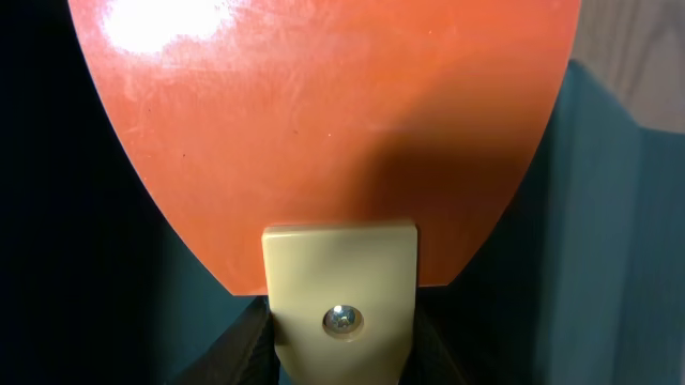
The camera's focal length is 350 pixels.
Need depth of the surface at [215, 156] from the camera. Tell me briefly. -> 3.0 inches, roughly.
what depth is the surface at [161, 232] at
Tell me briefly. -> Estimated at 6.2 inches.
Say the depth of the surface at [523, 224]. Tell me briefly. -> 8.8 inches, roughly.
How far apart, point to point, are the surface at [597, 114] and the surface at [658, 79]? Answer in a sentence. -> It comes to 2.5 inches.
